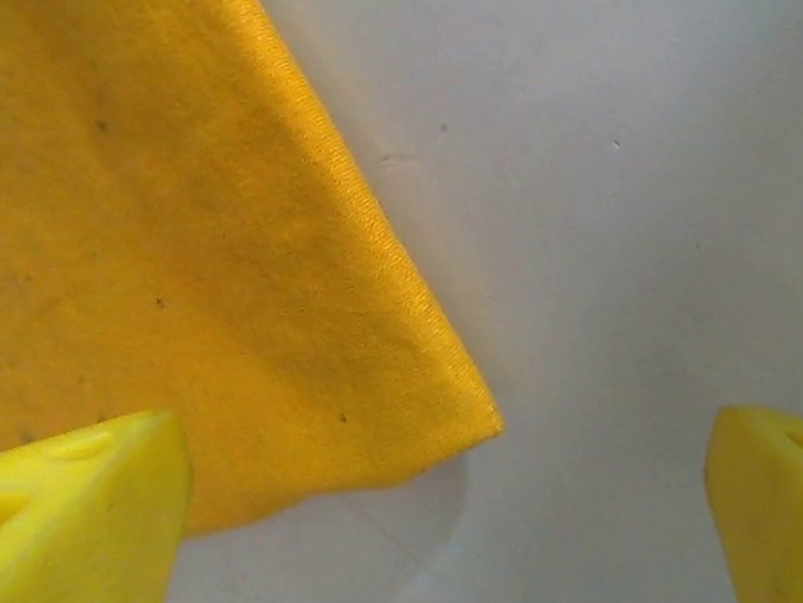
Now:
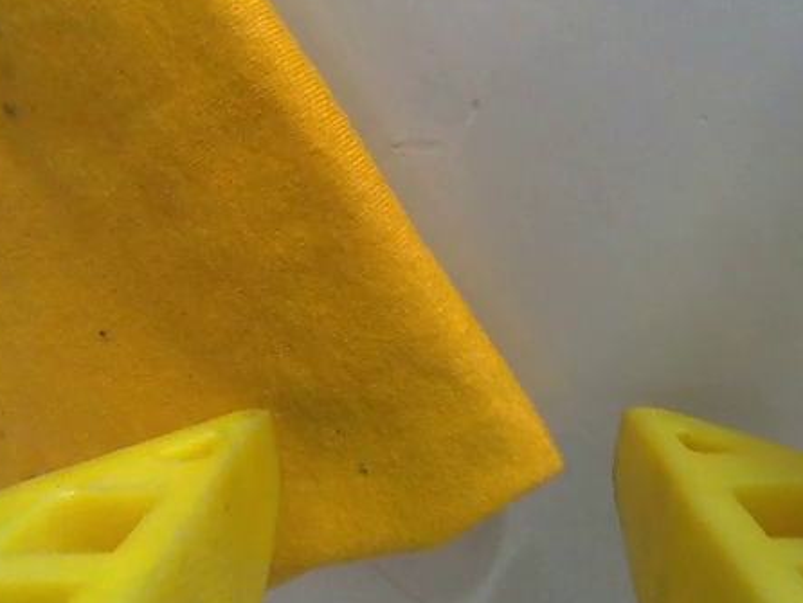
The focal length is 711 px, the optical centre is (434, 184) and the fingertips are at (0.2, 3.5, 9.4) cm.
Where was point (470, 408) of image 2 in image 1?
[425, 372]
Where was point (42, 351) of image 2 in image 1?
[115, 314]
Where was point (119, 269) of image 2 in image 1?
[172, 250]
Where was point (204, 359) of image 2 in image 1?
[230, 324]
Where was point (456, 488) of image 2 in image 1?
[412, 437]
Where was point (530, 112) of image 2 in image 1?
[484, 135]
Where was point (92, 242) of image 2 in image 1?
[154, 228]
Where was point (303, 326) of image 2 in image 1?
[302, 299]
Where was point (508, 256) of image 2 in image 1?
[466, 251]
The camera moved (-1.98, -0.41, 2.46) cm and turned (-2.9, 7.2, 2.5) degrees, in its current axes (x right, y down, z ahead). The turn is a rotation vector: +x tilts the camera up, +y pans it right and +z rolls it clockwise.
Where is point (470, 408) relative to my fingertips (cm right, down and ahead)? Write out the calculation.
Match in image 1: (425, 372)
Lens distortion: small
Without the rotation = (425, 372) rotated by (2.9, -7.2, -2.5) degrees = (343, 338)
Parallax in x = 343 − 470 = -127 px
Pixels from centre = 343 − 434 = -91 px
Depth = (focal length × move right − pixels from centre × move ahead) / parallax = (711 × (-1.98) − (-91) × 2.46) / (-127) = (-1407.78 − (-223.86)) / (-127) = -1183.92 / (-127) = 9.3 cm
Right of the camera = (x − centre x) × depth / focal length = (470 − 434) × 9.3 / 711 = 0.5 cm
Down from the camera = (y − centre y) × depth / focal length = (408 − 184) × 9.3 / 711 = 2.9 cm
From the fingertips = (right, down, depth) − fingertips = (0.5, 2.9, 9.3) − (0.2, 3.5, 9.4) = (0.3, -0.6, -0.1) cm
Between the fingers? yes
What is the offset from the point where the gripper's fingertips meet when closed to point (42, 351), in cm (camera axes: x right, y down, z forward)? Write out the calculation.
Match in image 1: (115, 314)
Lens distortion: small
Without the rotation = (115, 314) rotated by (2.9, -7.2, -2.5) degrees = (10, 301)
Parallax in y = 301 − 351 = -50 px
Pixels from centre = 301 − 184 = 117 px
Depth = (focal length × move down − pixels from centre × move ahead) / parallax = (711 × (-0.41) − 117 × 2.46) / (-50) = (-291.51 − 287.82) / (-50) = -579.33 / (-50) = 11.6 cm
Right of the camera = (x − centre x) × depth / focal length = (42 − 434) × 11.6 / 711 = -6.4 cm
Down from the camera = (y − centre y) × depth / focal length = (351 − 184) × 11.6 / 711 = 2.7 cm
From the fingertips = (right, down, depth) − fingertips = (-6.4, 2.7, 11.6) − (0.2, 3.5, 9.4) = (-6.6, -0.8, 2.2) cm
Between the fingers? no
